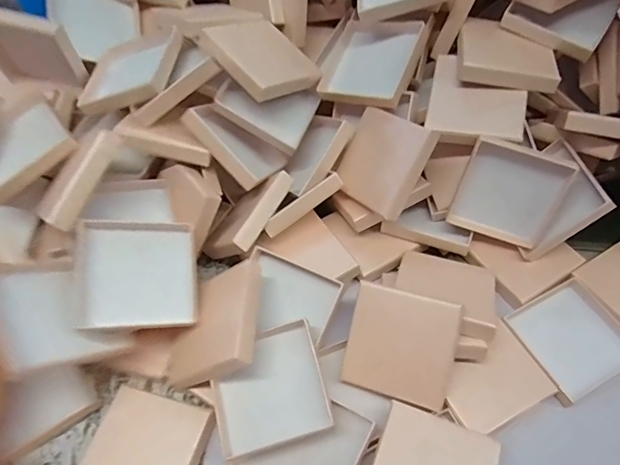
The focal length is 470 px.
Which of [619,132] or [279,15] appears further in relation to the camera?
[279,15]

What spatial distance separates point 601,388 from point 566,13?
0.32 meters

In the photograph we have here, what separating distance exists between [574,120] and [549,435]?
0.24 meters

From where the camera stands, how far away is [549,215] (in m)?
0.37

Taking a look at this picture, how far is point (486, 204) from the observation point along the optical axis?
383 mm

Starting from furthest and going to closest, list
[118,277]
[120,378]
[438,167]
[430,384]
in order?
[118,277], [438,167], [120,378], [430,384]

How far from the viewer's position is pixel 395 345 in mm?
337

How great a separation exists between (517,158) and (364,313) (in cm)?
16.6

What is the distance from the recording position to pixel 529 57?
0.37m

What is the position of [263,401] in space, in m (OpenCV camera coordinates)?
(-0.032, 0.118, 0.327)

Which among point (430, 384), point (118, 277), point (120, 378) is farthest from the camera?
point (118, 277)

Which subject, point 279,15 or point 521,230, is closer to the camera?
point 521,230

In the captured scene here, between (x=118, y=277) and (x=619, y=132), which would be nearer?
(x=619, y=132)

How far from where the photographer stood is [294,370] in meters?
0.33

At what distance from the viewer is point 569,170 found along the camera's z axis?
0.34 meters

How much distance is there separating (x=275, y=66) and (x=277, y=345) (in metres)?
0.22

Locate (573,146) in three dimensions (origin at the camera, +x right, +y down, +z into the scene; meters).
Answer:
(0.222, -0.072, 0.388)

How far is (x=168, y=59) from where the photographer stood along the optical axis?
39.9 centimetres

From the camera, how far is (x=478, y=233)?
1.279ft

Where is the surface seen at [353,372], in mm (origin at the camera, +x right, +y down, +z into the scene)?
(32, 104, 345)

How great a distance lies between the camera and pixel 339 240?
15.81 inches

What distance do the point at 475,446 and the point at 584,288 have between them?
0.554 feet

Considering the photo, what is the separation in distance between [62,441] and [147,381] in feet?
0.22
